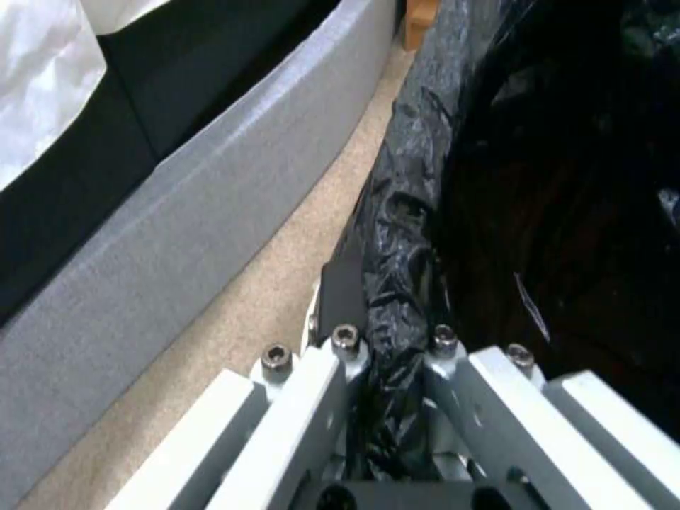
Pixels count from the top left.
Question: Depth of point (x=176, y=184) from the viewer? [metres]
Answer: about 0.440 metres

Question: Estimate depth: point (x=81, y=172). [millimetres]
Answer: about 360 millimetres

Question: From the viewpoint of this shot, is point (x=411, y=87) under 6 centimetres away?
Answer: nope

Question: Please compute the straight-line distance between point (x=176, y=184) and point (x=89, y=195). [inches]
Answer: about 3.7 inches

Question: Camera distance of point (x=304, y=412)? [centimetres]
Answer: about 7.3 centimetres

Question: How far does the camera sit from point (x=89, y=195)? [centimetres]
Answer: about 37.4 centimetres

